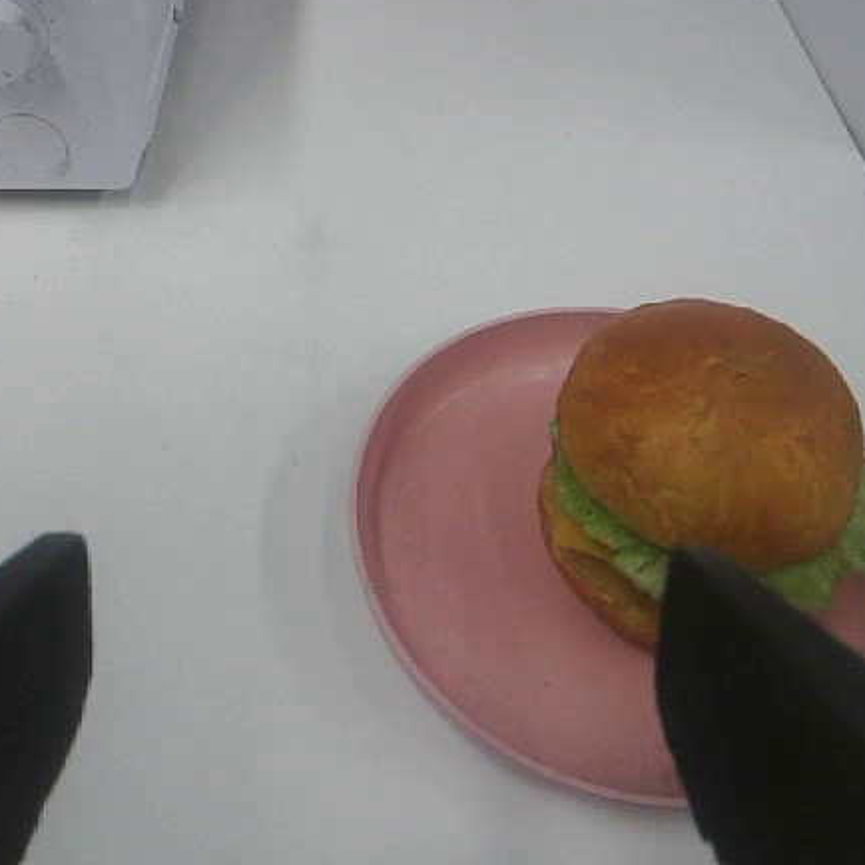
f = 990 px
- How far am I from the round pink plate at column 445, row 487, measured at the fingertips (cm)? Roughly is fine. Tell me briefly.
- The round pink plate at column 445, row 487 is 29 cm away.
